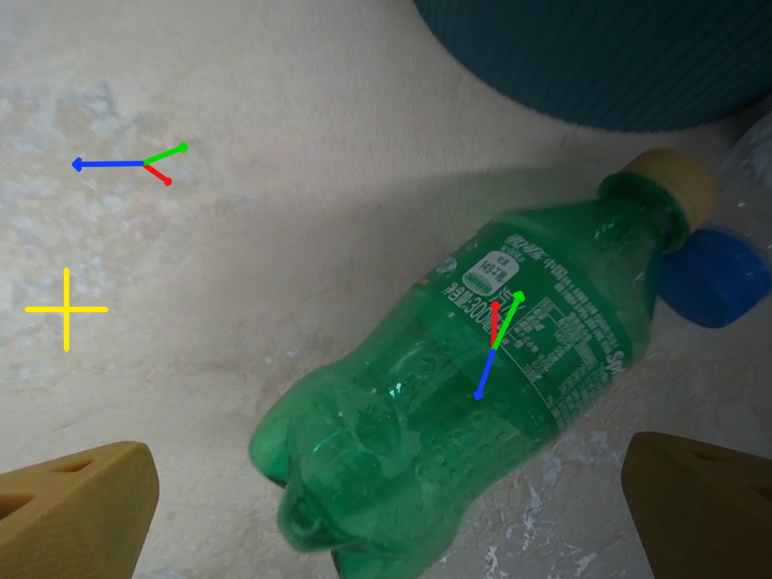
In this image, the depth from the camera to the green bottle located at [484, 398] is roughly 11 cm.
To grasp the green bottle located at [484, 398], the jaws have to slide right.
